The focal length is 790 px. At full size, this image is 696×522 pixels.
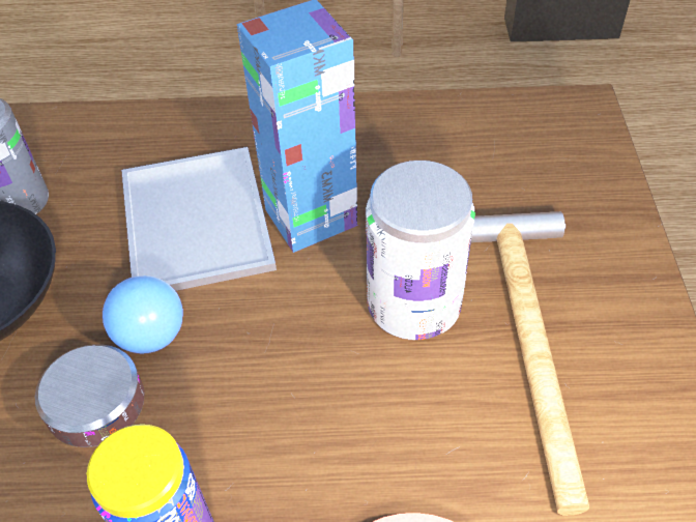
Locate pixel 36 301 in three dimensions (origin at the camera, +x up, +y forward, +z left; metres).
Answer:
(-0.036, 0.707, 0.275)

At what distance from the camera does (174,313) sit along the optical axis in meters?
0.700

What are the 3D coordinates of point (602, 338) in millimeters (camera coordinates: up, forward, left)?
(-71, 727, -234)

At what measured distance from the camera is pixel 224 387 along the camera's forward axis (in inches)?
27.76

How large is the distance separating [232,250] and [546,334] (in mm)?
317

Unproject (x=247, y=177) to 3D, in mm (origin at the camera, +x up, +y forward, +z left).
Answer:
(91, 866, 110)

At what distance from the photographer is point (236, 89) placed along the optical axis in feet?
7.116

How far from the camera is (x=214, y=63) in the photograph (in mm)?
2243

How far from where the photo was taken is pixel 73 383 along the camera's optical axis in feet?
2.203

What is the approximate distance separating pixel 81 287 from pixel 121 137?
0.216 m

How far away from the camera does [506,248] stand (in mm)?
768

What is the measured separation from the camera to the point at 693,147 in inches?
78.05

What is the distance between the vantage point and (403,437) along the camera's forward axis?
67.0 centimetres

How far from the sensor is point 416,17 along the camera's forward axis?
7.748 ft

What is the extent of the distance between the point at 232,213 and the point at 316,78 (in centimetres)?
22.6

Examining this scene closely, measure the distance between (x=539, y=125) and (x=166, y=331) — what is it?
0.487 meters
